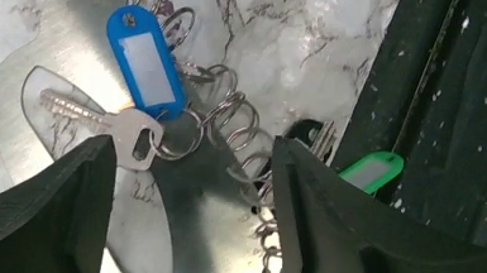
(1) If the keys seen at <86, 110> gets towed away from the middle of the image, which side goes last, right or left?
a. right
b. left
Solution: a. right
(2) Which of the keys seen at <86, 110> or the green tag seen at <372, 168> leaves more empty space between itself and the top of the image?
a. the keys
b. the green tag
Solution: b. the green tag
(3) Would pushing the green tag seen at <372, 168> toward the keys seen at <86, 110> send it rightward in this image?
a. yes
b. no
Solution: b. no
